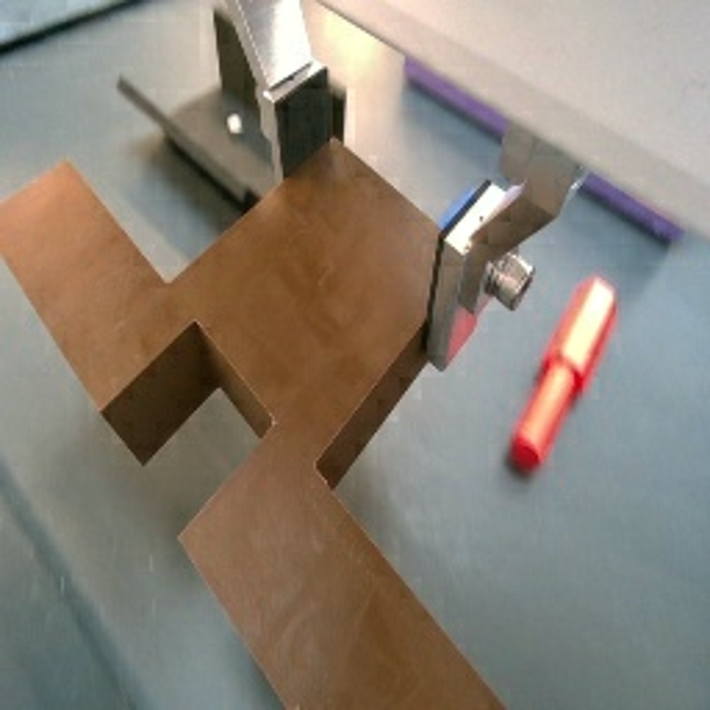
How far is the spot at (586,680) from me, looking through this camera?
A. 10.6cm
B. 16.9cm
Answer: B. 16.9cm
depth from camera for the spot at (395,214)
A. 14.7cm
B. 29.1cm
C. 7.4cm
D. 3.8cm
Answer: A. 14.7cm
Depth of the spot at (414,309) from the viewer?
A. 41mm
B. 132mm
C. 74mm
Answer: B. 132mm
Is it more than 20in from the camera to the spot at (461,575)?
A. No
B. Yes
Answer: A. No
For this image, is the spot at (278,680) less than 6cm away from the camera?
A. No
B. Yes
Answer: A. No
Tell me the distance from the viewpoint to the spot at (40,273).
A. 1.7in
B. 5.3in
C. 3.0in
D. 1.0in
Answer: B. 5.3in
